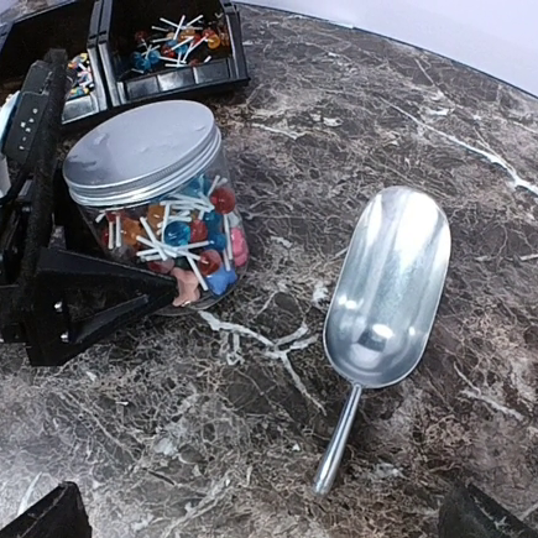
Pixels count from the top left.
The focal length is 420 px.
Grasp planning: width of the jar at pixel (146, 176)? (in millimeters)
My estimate is 78 millimeters.
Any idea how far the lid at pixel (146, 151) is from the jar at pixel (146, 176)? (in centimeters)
Around 1.9 centimeters.
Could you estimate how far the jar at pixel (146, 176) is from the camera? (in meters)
Estimated at 0.188 meters.
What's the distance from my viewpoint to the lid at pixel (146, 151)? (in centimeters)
Maybe 19.7 centimeters.
